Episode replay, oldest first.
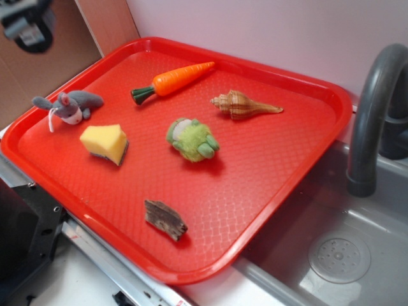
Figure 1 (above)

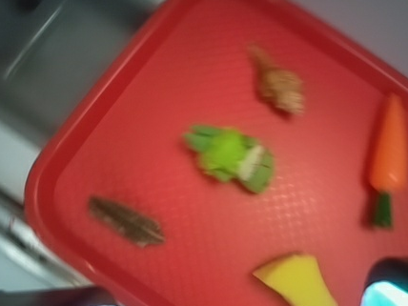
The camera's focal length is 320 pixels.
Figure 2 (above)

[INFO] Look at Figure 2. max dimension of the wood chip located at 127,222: 0.06 m
